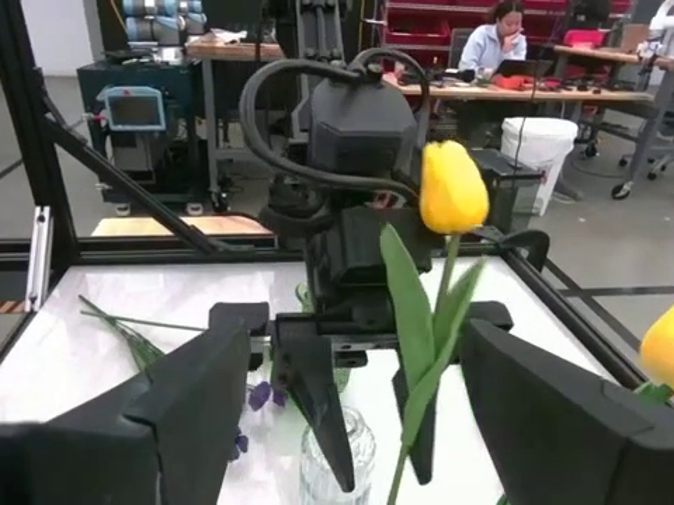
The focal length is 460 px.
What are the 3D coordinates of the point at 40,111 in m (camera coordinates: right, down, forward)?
(-0.391, -0.186, 0.575)

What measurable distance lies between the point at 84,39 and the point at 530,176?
4387mm

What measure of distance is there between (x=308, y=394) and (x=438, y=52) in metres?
4.074

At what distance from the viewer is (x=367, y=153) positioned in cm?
24.2

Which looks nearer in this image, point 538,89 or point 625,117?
point 538,89

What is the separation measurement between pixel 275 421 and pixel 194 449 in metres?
0.417

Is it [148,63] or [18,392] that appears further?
[148,63]

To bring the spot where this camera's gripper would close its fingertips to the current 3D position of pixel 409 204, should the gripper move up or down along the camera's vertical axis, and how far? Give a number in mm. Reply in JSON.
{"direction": "up", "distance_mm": 45}

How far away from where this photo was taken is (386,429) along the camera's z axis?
1.523 feet

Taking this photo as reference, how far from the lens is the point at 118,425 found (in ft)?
0.180

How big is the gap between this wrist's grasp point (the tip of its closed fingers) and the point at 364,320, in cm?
15.3

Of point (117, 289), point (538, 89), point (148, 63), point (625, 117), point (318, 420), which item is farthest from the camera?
point (625, 117)

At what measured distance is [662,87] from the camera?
3225 mm

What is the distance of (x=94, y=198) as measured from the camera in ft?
9.516

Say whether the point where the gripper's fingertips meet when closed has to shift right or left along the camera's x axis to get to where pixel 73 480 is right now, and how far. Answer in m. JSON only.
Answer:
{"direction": "left", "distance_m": 0.028}

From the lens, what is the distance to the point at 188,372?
7.1cm

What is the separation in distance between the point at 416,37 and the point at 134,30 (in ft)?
8.083

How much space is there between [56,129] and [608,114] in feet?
14.836

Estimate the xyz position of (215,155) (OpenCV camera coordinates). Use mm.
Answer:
(-755, -604, 2778)

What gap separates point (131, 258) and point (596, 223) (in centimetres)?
313.7

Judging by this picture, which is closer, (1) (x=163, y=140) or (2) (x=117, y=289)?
(2) (x=117, y=289)

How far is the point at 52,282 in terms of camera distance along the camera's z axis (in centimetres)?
64.3

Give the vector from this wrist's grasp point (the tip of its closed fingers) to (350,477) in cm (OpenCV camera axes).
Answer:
(0.1, 9.2, 11.4)

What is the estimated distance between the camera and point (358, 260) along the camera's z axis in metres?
0.235

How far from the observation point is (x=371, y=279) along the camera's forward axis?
25.1cm

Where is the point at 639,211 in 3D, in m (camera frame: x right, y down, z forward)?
(2.150, -0.295, 3.312)

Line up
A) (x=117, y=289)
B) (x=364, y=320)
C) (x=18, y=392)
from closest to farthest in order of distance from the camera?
(x=364, y=320)
(x=18, y=392)
(x=117, y=289)
